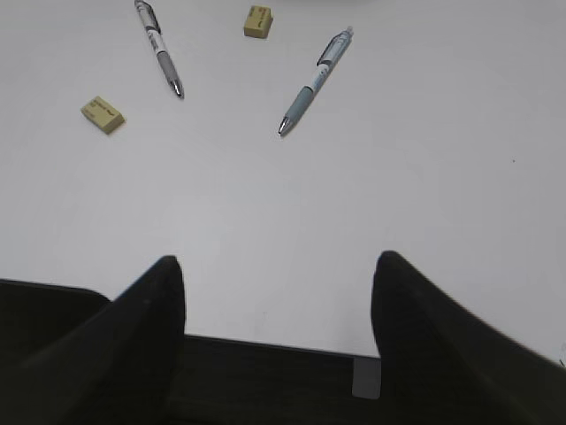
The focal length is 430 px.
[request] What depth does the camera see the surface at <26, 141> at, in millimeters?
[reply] 388 millimeters or so.
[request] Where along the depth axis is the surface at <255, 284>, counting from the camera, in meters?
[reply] About 0.327 meters from the camera.
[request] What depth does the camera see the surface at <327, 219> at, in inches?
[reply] Looks like 13.8 inches.
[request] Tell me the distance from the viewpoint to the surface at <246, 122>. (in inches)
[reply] That's 15.5 inches.
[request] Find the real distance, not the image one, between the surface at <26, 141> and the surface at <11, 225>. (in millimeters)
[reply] It's about 81 millimeters.
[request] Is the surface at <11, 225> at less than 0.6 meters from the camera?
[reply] yes
